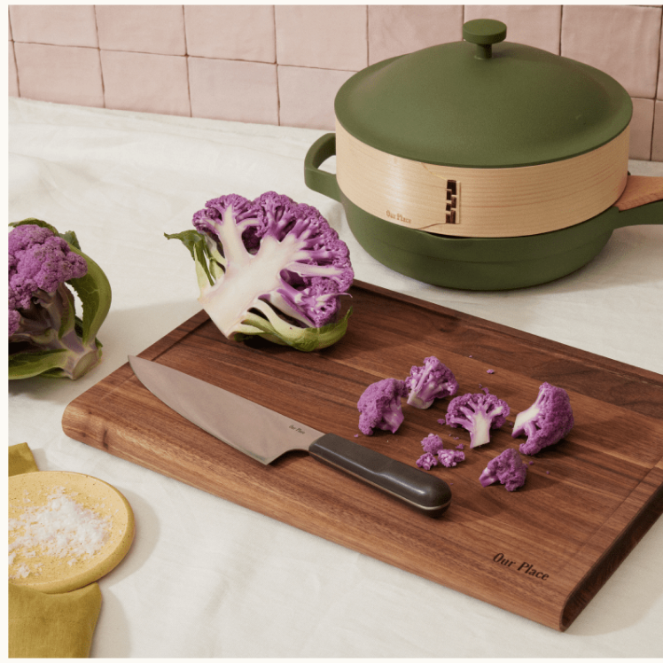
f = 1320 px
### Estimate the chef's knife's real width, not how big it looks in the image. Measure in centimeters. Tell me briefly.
About 4.0 centimetres across.

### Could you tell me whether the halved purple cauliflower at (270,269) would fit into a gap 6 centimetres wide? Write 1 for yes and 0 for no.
0

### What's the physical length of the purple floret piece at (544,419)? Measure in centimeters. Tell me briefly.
Roughly 5.9 centimetres at its longest.

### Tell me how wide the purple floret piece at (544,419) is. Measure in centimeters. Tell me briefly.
Somewhere near 3.8 centimetres.

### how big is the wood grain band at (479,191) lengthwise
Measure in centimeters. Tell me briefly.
It's 25.2 centimetres long.

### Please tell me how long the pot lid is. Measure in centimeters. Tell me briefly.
That's around 26.3 centimetres.

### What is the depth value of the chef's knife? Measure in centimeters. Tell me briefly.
Somewhere near 105.5 centimetres.

